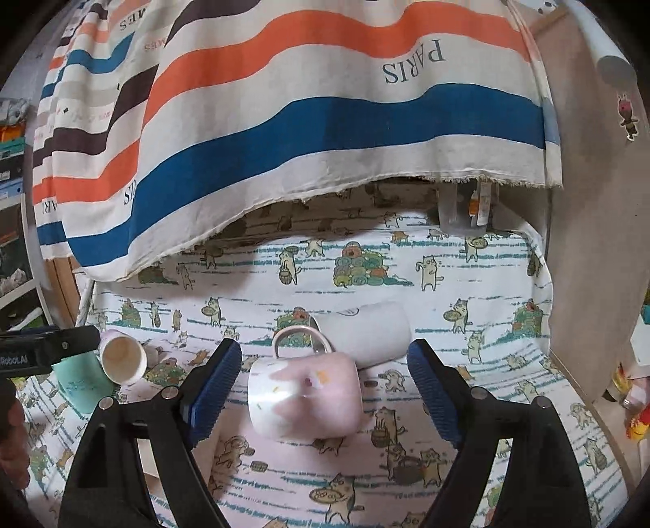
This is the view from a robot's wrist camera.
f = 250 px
[INFO] the surface at x=343, y=149 to the surface at x=413, y=237 straight line: 5.9 inches
[INFO] front-most of the surface at x=340, y=74, the surface at x=259, y=289: the surface at x=340, y=74
[INFO] measured distance the surface at x=470, y=408 to the surface at x=259, y=289: 13.6 inches
[INFO] relative depth the surface at x=170, y=335 wrt the surface at x=165, y=128: 7.4 inches
[INFO] depth reading for the surface at x=413, y=237: 12.6 inches
[INFO] camera range to the surface at x=470, y=408: 2.5 inches
[INFO] spatial distance the surface at x=165, y=128 to the surface at x=340, y=74: 8.5 inches
